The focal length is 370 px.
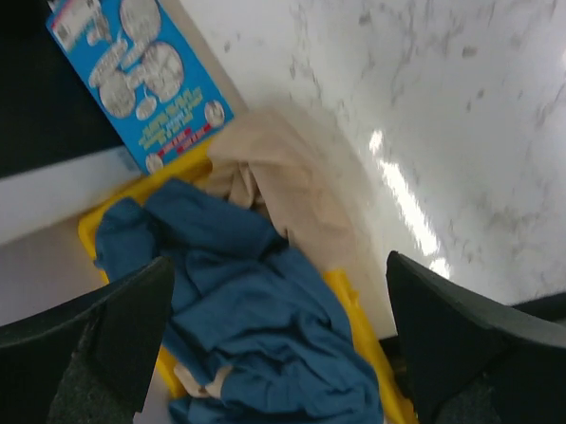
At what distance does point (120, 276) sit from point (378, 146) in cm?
24.3

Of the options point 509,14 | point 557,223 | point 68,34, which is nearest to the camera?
point 509,14

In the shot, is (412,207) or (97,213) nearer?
(412,207)

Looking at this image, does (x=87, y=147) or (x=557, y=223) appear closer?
(x=557, y=223)

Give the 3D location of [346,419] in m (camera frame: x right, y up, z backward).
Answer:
(0.052, -0.172, -0.306)

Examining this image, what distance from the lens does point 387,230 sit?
0.351m

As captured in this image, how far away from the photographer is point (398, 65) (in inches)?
12.03

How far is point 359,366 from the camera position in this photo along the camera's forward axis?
0.277m

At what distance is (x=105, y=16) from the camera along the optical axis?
1.150 feet

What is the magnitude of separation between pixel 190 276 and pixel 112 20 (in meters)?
0.256

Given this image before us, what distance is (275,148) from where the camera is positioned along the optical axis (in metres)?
0.287

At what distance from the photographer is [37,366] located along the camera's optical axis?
0.217 feet

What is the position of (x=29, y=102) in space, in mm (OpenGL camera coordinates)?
(-234, 101, -340)

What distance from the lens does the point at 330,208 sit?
0.292 metres

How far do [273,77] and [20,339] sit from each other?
12.38 inches

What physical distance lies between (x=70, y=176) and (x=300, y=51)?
0.238 meters

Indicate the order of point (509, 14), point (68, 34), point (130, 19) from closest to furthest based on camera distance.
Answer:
point (509, 14) < point (130, 19) < point (68, 34)

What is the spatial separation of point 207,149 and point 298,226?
101 millimetres

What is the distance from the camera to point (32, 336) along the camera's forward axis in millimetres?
69

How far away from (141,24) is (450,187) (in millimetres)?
315

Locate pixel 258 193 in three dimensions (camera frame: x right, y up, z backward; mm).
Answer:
(-19, 15, -297)

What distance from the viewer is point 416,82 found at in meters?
0.305

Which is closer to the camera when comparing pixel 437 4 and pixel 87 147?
pixel 437 4
